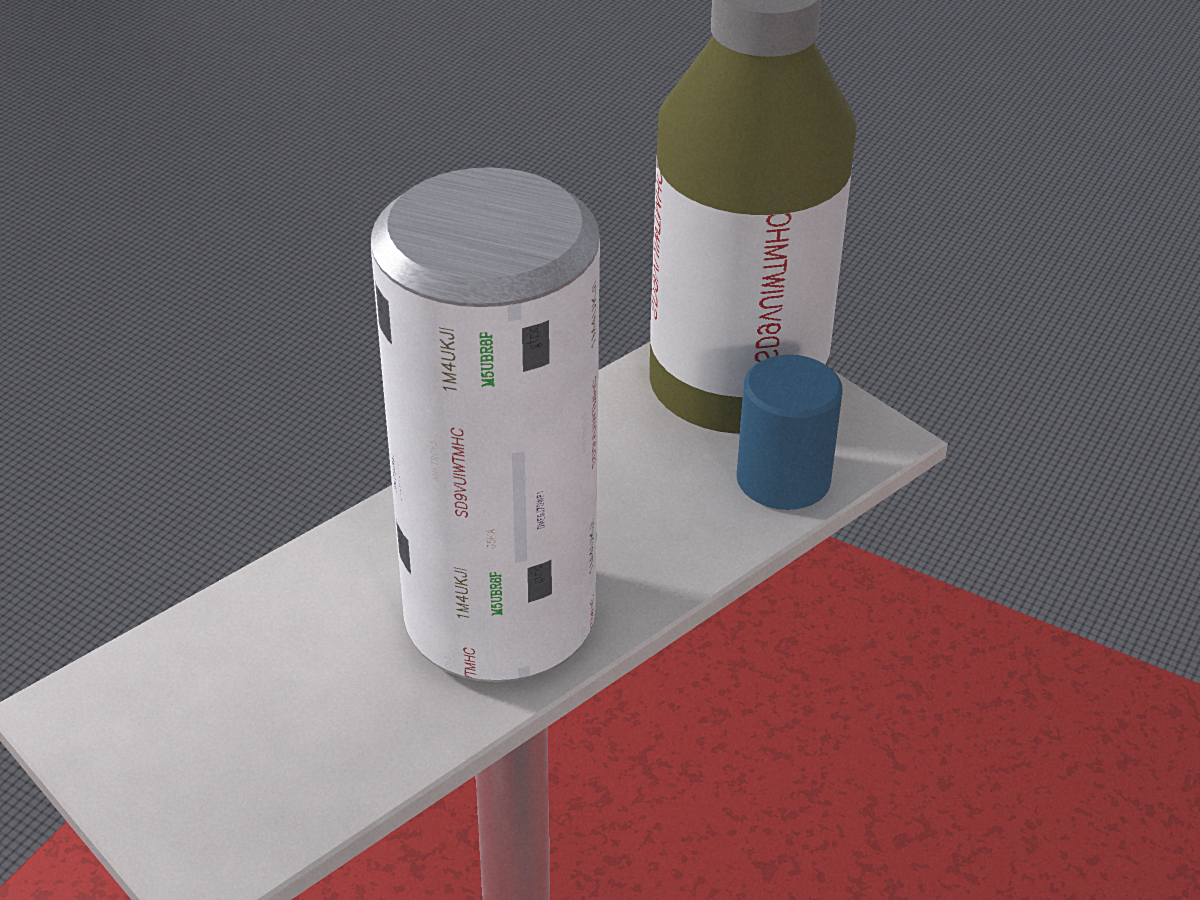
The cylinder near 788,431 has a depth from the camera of 520 mm.
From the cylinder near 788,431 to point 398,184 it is 1931 mm.
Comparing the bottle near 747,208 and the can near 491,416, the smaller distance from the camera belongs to the can.
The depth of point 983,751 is 810 mm.
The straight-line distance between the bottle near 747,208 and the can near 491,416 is 127 mm.
